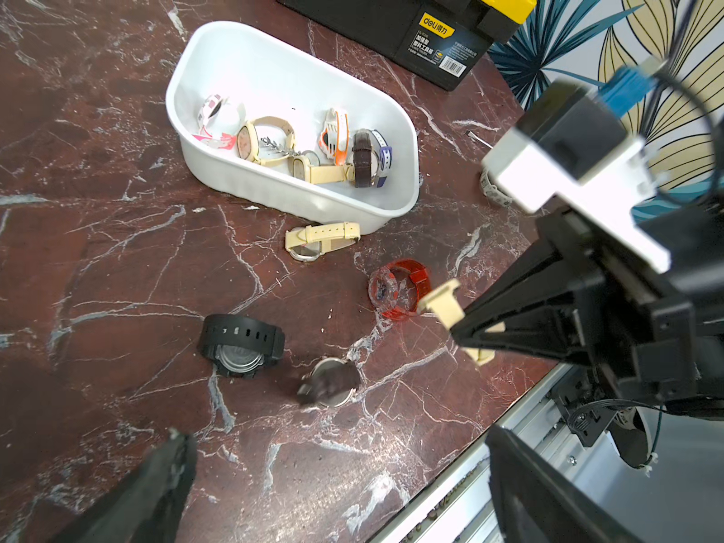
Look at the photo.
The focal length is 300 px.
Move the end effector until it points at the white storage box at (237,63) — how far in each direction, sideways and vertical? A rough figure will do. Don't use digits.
one hundred eleven millimetres left, one hundred twenty-seven millimetres up
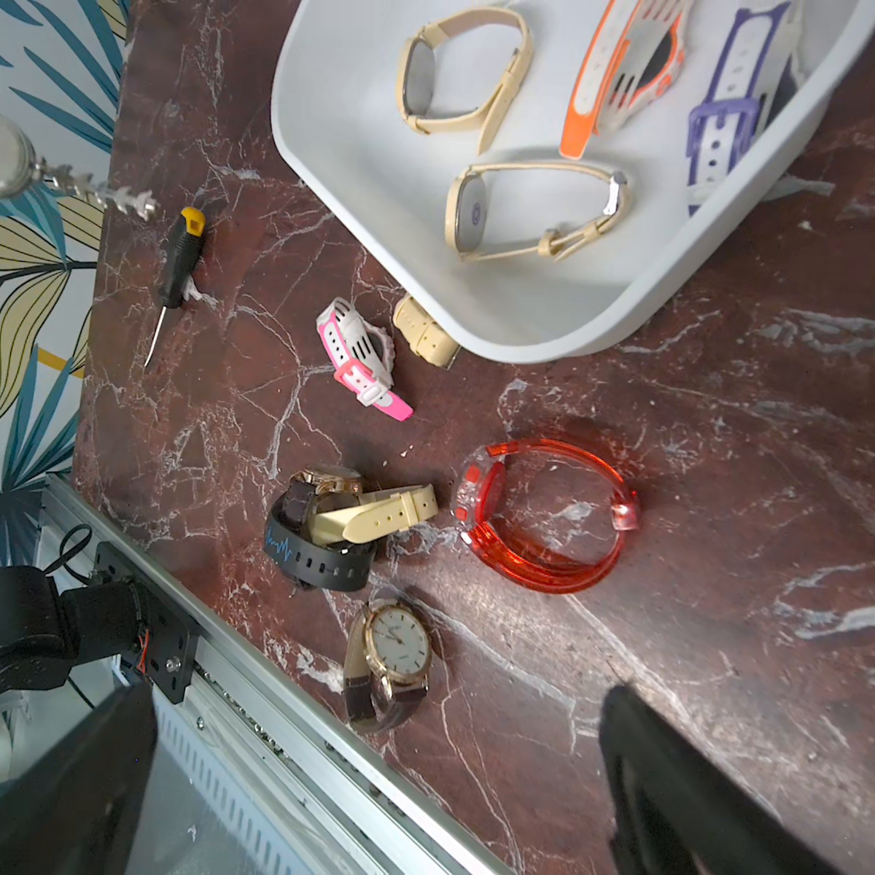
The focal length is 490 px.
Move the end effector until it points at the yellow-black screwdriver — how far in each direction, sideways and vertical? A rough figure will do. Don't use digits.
one hundred sixty millimetres left, forty millimetres up
